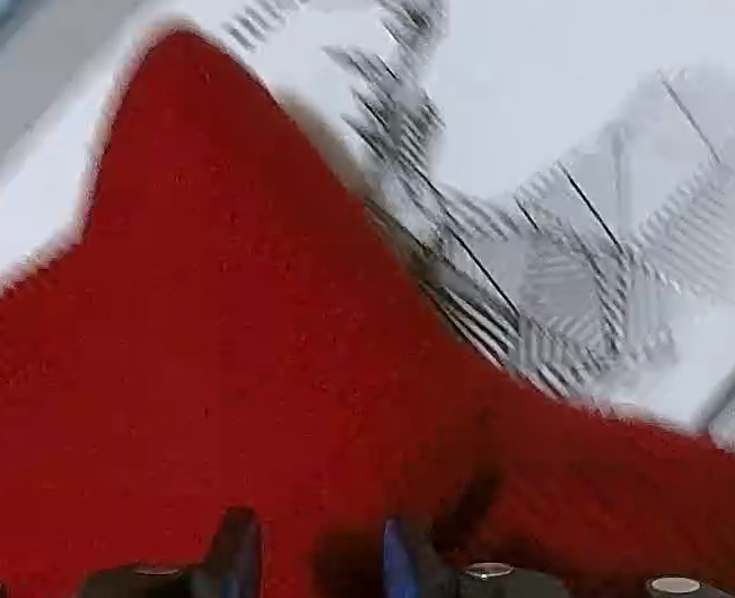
the point at <617, 129> z distance from camera (centimetres) = 24
camera range to the point at <595, 68> (centimetres) = 25
the point at <381, 40> depth from viewpoint (centimetres) = 30
